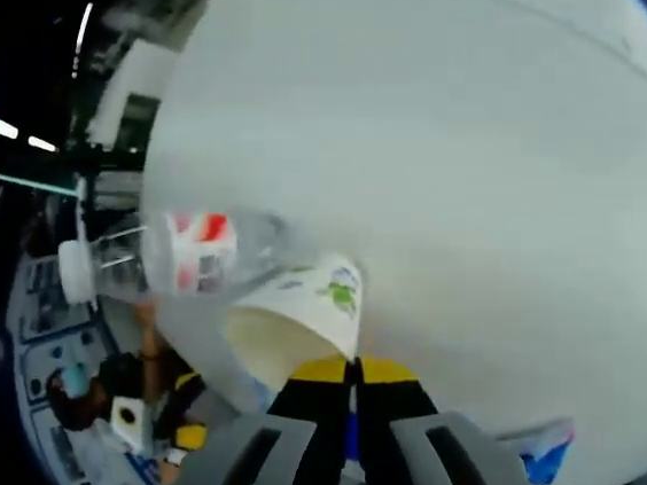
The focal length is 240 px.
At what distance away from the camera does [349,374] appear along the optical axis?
90 millimetres

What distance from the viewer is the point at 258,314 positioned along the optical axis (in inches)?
4.04

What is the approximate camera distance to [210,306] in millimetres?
280

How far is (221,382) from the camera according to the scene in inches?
11.76

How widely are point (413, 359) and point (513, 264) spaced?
102 millimetres

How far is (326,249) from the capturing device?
19.0 cm

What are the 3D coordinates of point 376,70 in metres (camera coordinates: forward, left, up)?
(0.156, -0.038, 0.138)

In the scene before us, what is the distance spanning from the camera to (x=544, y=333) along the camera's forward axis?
0.111 m

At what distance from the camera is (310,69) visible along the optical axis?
18.5cm

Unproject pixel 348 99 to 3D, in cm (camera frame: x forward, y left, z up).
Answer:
(17.0, -1.7, 11.5)

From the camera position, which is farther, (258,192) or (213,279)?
(258,192)

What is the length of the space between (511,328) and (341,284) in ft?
0.409

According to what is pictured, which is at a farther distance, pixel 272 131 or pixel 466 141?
pixel 272 131

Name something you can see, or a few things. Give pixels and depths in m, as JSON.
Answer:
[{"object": "bottle", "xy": [178, 255], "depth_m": 0.121}, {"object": "white paper cup", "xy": [297, 315], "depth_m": 0.098}]

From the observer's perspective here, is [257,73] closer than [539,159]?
No

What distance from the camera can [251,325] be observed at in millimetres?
106

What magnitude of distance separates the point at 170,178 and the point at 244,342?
1.057 ft

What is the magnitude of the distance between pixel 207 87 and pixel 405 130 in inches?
11.40
